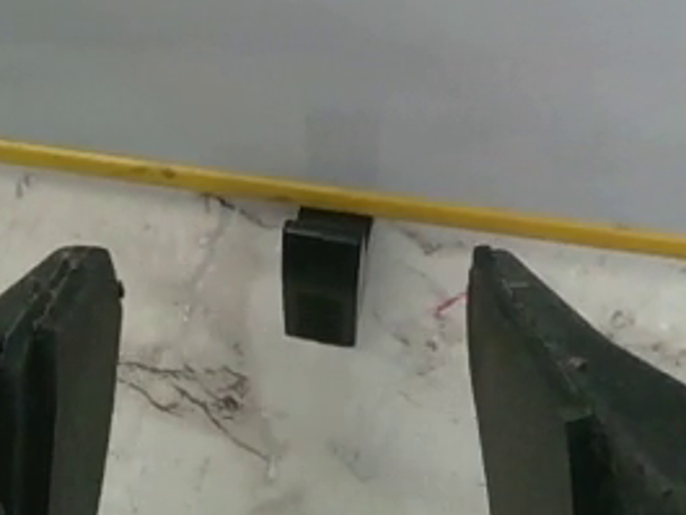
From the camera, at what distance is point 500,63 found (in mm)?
151

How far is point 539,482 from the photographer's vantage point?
110 millimetres

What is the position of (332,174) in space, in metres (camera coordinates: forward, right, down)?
(0.191, -0.002, -0.014)

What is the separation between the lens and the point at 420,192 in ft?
0.64

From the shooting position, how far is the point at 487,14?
0.465 ft

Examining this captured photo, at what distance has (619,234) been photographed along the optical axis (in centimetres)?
19.9

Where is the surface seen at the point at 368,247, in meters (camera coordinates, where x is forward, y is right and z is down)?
(0.216, 0.005, -0.002)

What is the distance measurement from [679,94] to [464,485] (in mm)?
98

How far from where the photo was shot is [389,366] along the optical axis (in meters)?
0.22

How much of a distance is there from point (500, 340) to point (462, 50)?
0.04 meters

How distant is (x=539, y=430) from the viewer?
0.356 ft

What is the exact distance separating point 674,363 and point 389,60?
0.320 ft

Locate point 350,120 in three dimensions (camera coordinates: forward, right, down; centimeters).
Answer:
(17.2, 0.1, -2.1)

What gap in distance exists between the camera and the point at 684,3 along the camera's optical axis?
135 mm

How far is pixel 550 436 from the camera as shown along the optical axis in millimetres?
103

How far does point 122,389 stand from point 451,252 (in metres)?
0.07

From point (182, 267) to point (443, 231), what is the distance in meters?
0.05

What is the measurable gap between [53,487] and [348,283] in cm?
9.3
